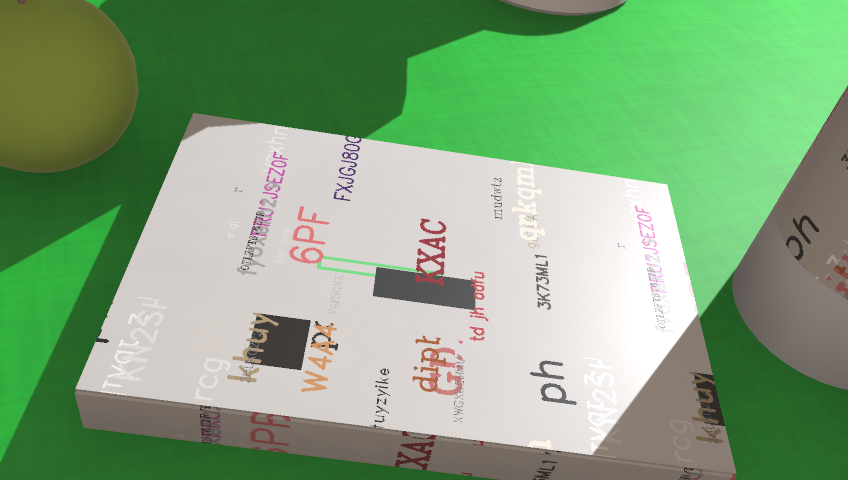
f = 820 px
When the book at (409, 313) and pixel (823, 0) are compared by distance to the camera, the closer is the book at (409, 313).
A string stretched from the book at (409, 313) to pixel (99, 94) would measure fourteen centimetres.
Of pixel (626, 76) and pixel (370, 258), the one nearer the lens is pixel (370, 258).
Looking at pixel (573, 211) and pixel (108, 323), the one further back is pixel (573, 211).
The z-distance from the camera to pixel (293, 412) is twenty-four centimetres.
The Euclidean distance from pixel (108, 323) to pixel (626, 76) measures thirty centimetres.
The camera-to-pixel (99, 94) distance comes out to thirty centimetres.
